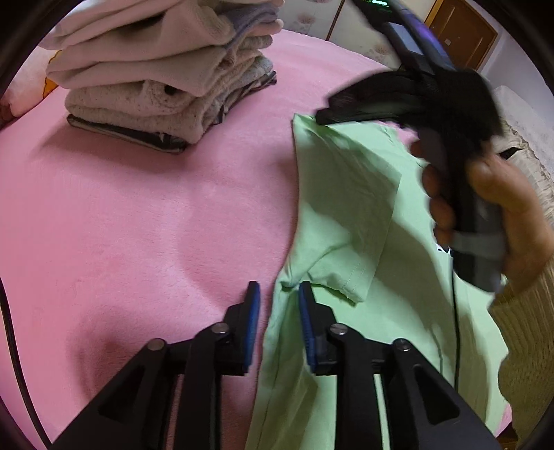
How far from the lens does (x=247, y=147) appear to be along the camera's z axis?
0.615 ft

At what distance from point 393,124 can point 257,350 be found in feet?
1.240

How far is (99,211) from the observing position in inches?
4.69

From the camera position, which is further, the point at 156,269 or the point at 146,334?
the point at 156,269

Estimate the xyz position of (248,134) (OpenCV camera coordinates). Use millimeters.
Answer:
(-28, -100, 198)

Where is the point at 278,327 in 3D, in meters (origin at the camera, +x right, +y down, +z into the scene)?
(0.002, 0.054, 0.116)

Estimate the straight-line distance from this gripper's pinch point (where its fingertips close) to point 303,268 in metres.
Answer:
0.022

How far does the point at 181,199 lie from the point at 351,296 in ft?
0.446

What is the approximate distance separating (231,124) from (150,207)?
5.10 inches

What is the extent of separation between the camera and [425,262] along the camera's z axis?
154 mm

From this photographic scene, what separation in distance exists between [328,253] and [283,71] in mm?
370

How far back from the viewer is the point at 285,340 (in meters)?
0.112

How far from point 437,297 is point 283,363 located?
143mm

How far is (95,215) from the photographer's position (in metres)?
0.117

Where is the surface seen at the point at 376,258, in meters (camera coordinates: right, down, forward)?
(0.073, 0.018, 0.142)

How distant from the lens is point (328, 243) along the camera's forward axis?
0.468 feet

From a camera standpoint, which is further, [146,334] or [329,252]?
[329,252]

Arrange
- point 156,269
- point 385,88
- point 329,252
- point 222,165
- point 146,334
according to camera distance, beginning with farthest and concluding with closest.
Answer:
1. point 222,165
2. point 329,252
3. point 156,269
4. point 146,334
5. point 385,88

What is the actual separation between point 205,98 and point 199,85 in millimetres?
33

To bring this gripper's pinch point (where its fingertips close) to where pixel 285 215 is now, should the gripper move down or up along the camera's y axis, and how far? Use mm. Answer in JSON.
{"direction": "up", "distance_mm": 48}

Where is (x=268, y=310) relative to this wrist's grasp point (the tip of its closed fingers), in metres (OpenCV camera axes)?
(-0.004, 0.010, -0.010)

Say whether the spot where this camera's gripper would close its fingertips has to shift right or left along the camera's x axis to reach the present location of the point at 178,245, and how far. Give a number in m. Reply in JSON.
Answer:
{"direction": "left", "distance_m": 0.062}

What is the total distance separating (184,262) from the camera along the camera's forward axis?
0.401ft

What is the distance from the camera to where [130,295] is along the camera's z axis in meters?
0.102

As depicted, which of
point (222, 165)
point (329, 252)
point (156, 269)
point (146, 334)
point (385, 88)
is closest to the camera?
point (385, 88)

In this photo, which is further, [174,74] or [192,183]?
[192,183]

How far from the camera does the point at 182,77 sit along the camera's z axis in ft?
0.335
